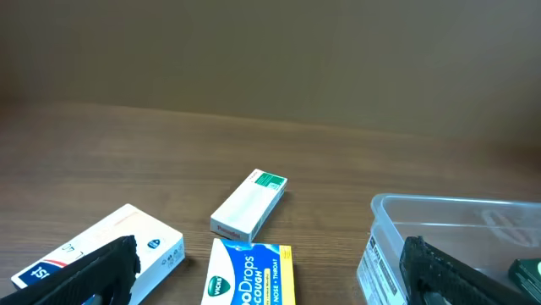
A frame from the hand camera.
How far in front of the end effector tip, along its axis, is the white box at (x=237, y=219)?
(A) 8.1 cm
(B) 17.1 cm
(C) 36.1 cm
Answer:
(B) 17.1 cm
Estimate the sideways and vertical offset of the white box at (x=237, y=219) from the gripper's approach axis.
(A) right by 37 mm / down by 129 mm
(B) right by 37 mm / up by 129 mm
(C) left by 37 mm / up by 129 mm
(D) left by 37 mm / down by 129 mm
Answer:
(D) left by 37 mm / down by 129 mm
